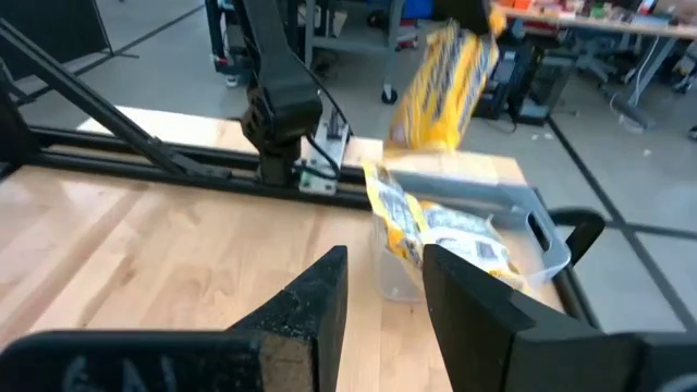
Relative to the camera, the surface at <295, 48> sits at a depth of 8 ft.
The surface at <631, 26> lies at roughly 8 ft from the camera.
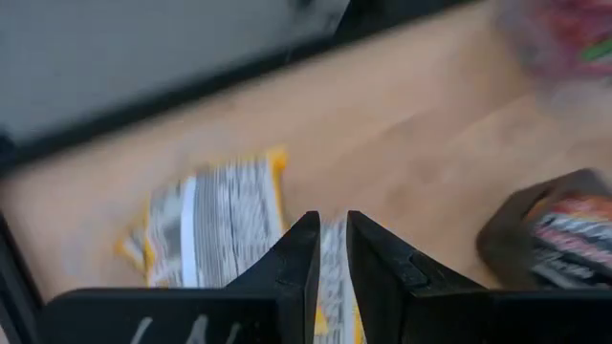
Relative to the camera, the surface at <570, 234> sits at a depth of 1 ft.
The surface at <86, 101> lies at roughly 1 ft from the camera.
